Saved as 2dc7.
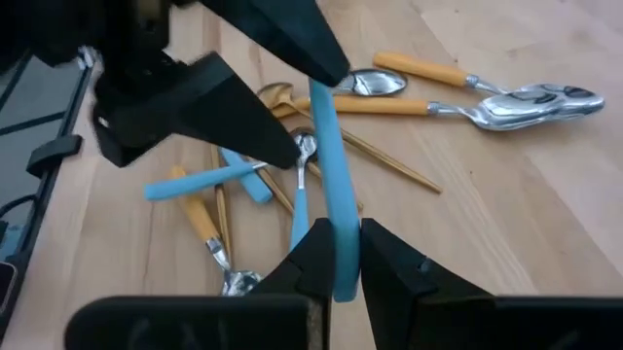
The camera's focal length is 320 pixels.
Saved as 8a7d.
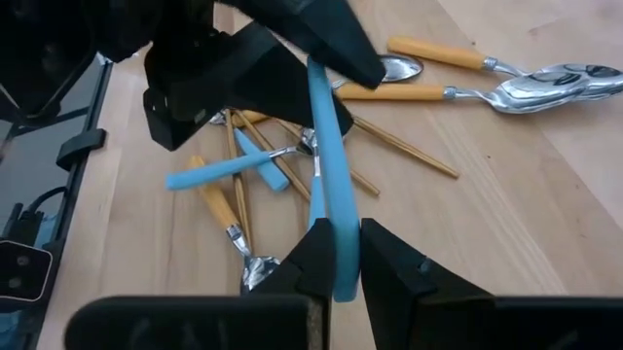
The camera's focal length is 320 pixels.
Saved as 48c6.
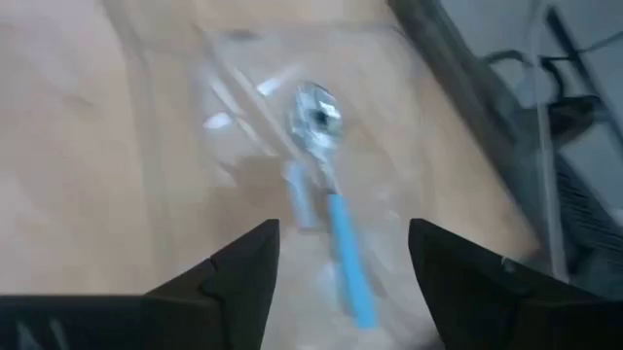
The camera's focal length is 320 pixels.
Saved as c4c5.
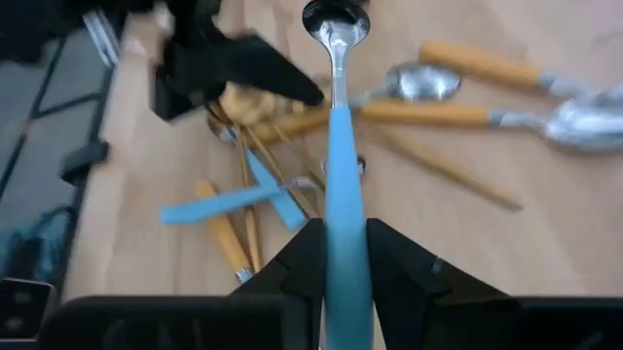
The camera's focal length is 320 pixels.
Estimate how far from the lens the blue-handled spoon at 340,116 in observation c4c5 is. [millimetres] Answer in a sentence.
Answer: I'd estimate 122 mm.
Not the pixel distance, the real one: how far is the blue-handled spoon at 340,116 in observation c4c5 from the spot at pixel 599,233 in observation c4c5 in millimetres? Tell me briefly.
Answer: Roughly 173 mm in a straight line.
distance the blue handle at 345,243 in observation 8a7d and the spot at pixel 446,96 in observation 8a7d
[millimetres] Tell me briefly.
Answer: Roughly 213 mm in a straight line.
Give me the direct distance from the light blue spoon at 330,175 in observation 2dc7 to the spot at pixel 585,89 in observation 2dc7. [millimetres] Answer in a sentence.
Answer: That's roughly 246 mm.
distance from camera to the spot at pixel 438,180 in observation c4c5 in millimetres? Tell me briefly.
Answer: Depth: 220 mm.
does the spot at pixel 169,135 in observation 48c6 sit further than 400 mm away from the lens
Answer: nope
